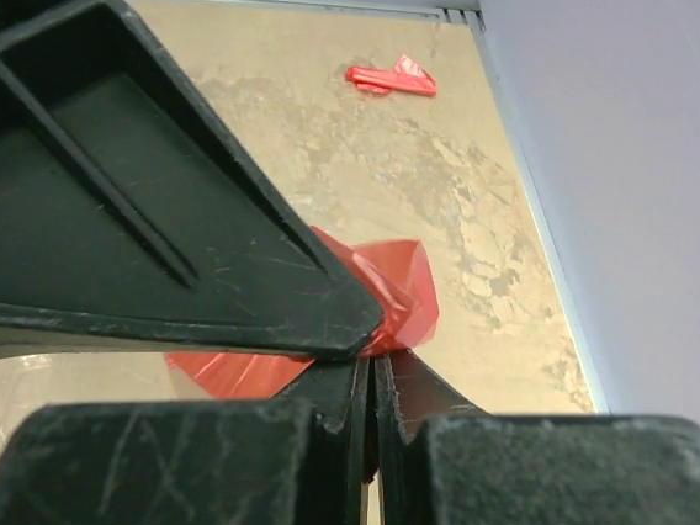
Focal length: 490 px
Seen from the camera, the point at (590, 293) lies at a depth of 61.1cm.
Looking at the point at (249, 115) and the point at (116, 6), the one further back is the point at (249, 115).
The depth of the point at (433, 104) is 65.3cm.
